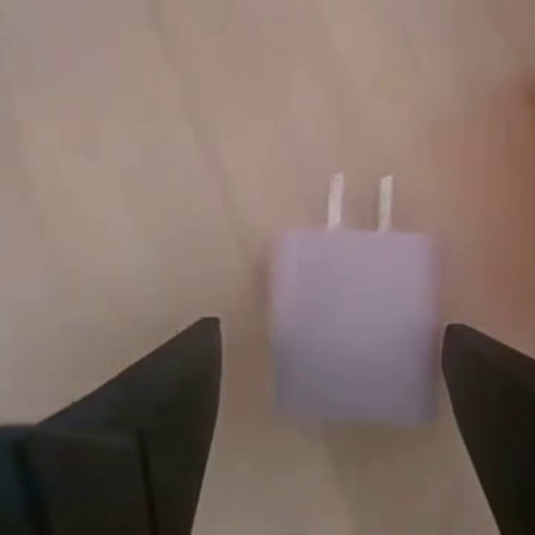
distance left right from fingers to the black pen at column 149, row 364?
I can't tell, because I don't see any black pen.
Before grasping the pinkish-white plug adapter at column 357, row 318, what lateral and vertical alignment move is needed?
0.3 centimetres to the right, 0.7 centimetres up
